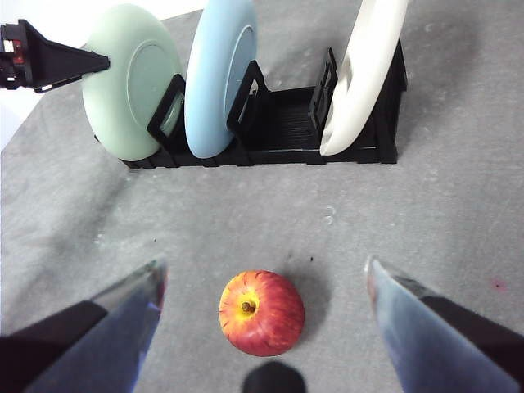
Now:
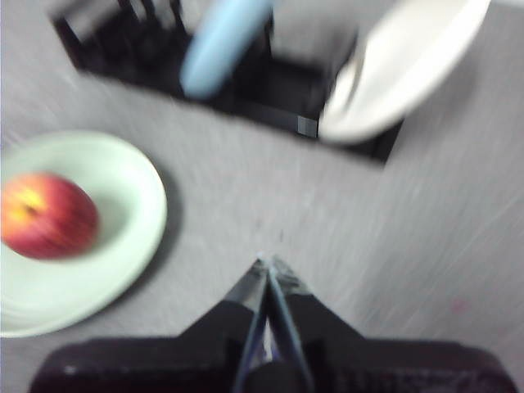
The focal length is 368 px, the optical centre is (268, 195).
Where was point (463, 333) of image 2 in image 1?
[510, 309]
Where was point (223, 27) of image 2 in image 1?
[201, 108]
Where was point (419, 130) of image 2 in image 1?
[425, 114]
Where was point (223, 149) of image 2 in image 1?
[251, 196]
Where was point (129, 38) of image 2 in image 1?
[155, 135]
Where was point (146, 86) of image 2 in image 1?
[182, 164]
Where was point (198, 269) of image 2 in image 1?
hidden
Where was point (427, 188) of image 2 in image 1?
[444, 170]
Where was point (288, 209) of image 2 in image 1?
[314, 232]
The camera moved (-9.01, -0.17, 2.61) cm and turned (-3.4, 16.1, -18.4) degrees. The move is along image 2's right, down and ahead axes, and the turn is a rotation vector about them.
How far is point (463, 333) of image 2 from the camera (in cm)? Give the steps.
In image 1: (510, 309)
Lens distortion: small
Corrected for the turn = (510, 309) rotated by (3.4, -16.1, 18.4) degrees = (344, 320)
Shift in x = 344 - 463 = -119 px
Pixels from centre = 344 - 268 = 76 px
Depth = (focal length · move right - pixels from centre · move ahead) / shift = (368 · (-9.01) - 76 · 2.61) / (-119) = (-3315.68 - 198.36) / (-119) = -3514.04 / (-119) = 29.5 cm
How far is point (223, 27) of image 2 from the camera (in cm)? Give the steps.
In image 1: (201, 108)
Lens distortion: small
Corrected for the turn = (201, 108) rotated by (3.4, -16.1, 18.4) degrees = (124, 40)
Shift in x = 124 - 223 = -99 px
Pixels from centre = 124 - 268 = -144 px
Depth = (focal length · move right - pixels from centre · move ahead) / shift = (368 · (-9.01) - (-144) · 2.61) / (-99) = (-3315.68 - (-375.84)) / (-99) = -2939.84 / (-99) = 29.7 cm
